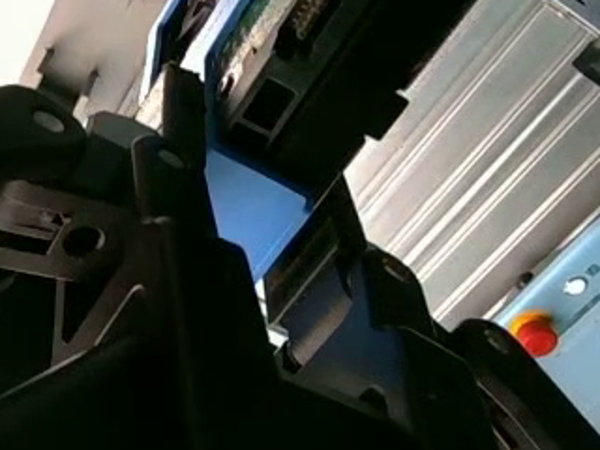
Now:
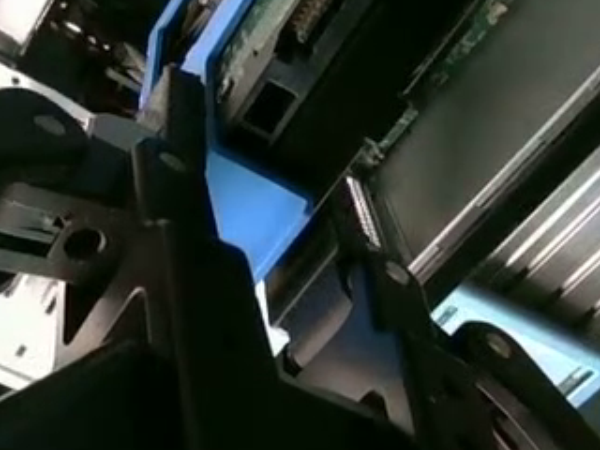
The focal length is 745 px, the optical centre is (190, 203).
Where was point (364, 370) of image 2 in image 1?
on the gripper
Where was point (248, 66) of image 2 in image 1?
moved
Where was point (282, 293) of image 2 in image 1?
moved
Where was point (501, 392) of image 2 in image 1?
on the gripper
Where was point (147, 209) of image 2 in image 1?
on the gripper
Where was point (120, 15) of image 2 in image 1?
out of view
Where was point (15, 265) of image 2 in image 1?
on the gripper
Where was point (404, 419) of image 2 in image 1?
on the gripper
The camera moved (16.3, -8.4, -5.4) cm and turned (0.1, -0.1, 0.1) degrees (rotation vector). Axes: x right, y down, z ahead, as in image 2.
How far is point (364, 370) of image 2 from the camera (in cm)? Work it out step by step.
Same point in image 1: it moves with the camera, so can't triangulate
Estimated depth ≈ 10.8 cm
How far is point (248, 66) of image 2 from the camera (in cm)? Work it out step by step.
Same point in image 1: it moved, so can't triangulate
Estimated depth ≈ 13.8 cm
